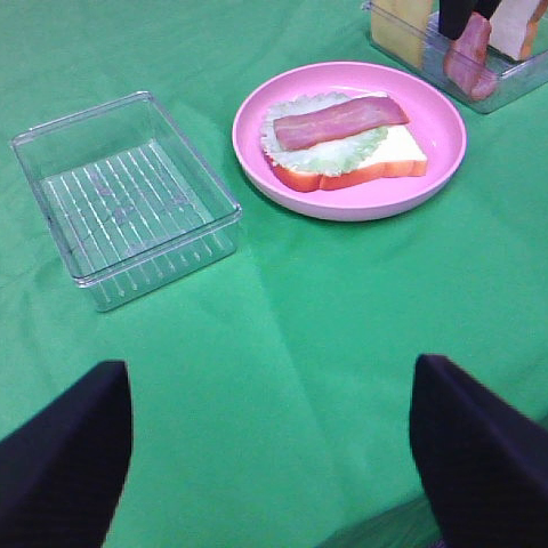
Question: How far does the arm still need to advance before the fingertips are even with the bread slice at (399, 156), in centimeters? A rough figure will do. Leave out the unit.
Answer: 39

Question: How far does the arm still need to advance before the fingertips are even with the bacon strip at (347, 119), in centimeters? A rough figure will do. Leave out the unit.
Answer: 43

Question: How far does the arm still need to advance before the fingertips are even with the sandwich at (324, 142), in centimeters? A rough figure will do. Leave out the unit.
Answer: 41

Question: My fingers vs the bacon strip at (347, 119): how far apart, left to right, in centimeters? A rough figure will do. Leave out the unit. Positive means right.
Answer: +8

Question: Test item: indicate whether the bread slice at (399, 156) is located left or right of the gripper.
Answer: right

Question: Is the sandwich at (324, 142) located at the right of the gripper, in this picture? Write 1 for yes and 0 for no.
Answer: 1

